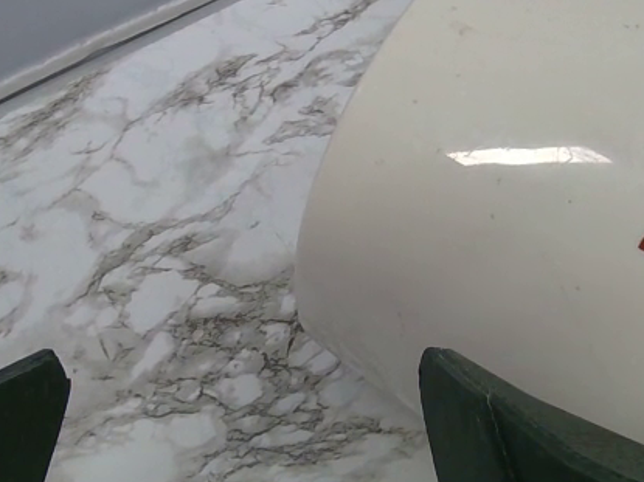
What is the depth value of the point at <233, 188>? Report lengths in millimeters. 487 millimeters
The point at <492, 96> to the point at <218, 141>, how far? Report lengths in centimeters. 34.1 centimeters
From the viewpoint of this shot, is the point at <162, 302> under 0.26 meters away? No
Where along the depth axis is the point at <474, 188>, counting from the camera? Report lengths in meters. 0.202 meters
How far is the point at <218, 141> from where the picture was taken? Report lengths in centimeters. 51.1 centimeters
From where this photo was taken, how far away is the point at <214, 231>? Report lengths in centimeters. 46.8 centimeters
